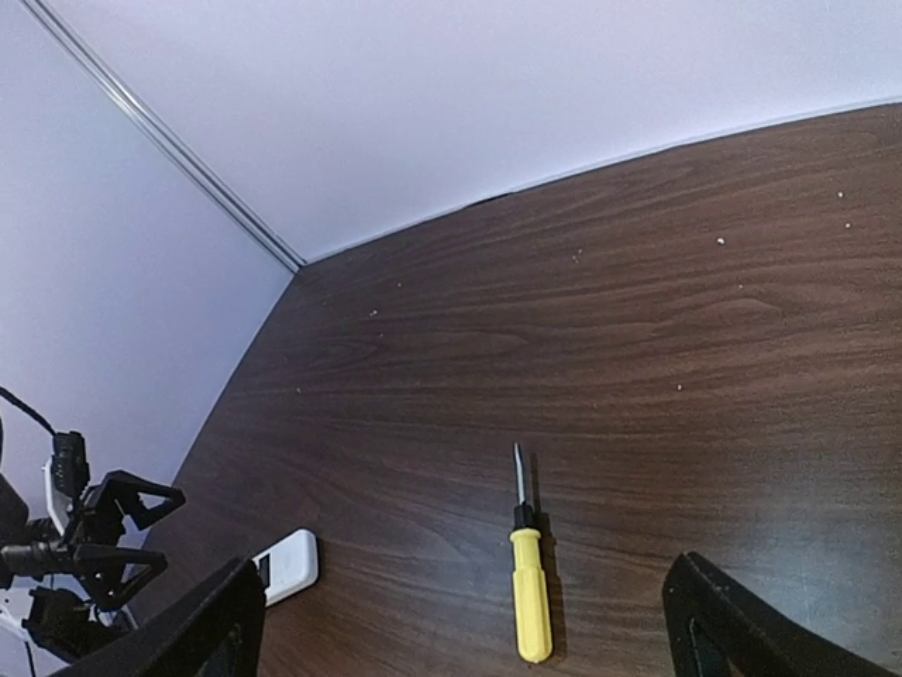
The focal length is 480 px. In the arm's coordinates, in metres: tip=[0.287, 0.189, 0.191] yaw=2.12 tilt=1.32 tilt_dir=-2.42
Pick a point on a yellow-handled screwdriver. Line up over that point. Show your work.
Yellow-handled screwdriver: at (530, 591)
Going straight down, the gripper lands at: (669, 659)
Gap right in the image ≈ -0.066 m
Gap up in the image ≈ 0.055 m
Image right, in the arm's axes = (cos(yaw), sin(yaw)) = (cos(2.12), sin(2.12)) = (-0.522, 0.853)
Image up, in the arm's axes = (-sin(yaw), cos(yaw)) = (-0.853, -0.522)
Move = gap right × image right + gap up × image up = -0.066 × (-0.522, 0.853) + 0.055 × (-0.853, -0.522) = (-0.012, -0.085) m
New position = tip + move = (0.287, 0.189) + (-0.012, -0.085) = (0.275, 0.104) m
Distance to move = √((-0.012)² + (-0.085)²) = 0.086 m
Lined up before the move (within 0.02 m)? 0.086 ≥ 0.02, so no
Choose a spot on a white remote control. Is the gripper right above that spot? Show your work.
White remote control: at (289, 564)
Going straight down, the gripper lands at: (669, 659)
Gap right in the image ≈ -0.291 m
Gap up in the image ≈ 0.114 m
Image right, in the arm's axes = (cos(yaw), sin(yaw)) = (cos(2.12), sin(2.12)) = (-0.522, 0.853)
Image up, in the arm's axes = (-sin(yaw), cos(yaw)) = (-0.853, -0.522)
Move = gap right × image right + gap up × image up = -0.291 × (-0.522, 0.853) + 0.114 × (-0.853, -0.522) = (0.055, -0.308) m
New position = tip + move = (0.287, 0.189) + (0.055, -0.308) = (0.342, -0.119) m
Distance to move = √(0.055² + (-0.308)²) = 0.313 m
Lined up (within 0.02 m)? 0.313 ≥ 0.02, so no
